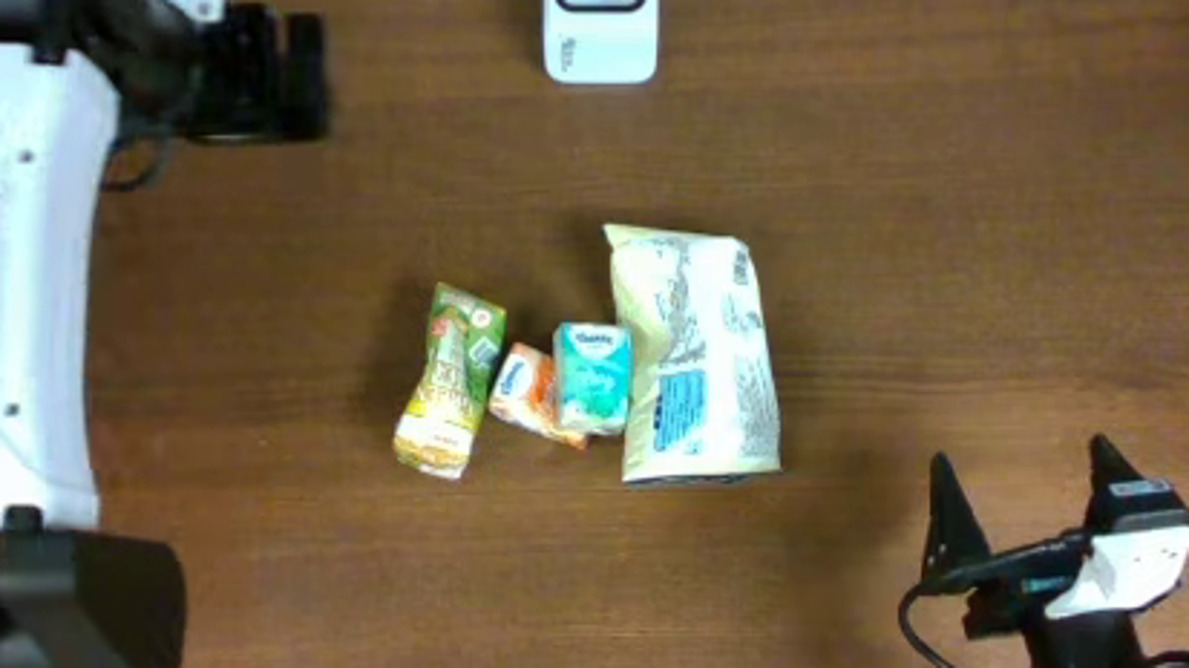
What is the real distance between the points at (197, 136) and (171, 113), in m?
0.032
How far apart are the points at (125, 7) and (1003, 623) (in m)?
0.542
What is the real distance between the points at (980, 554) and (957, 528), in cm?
2.0
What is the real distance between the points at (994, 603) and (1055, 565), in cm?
3.8
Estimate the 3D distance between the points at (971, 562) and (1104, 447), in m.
0.129
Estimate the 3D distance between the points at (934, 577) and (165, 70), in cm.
47.8
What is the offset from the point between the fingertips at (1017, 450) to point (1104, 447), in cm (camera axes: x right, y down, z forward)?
4.8, -0.2, -0.8
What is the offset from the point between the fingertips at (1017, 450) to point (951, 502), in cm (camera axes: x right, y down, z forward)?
-5.0, 2.5, -4.3
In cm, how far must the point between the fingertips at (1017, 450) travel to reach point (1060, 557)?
8.6
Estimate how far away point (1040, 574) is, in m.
0.697
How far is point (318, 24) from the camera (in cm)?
68.4
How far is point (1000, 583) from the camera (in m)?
0.696
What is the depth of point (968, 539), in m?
0.707
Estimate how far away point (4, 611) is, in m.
0.493
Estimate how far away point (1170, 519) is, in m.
0.720
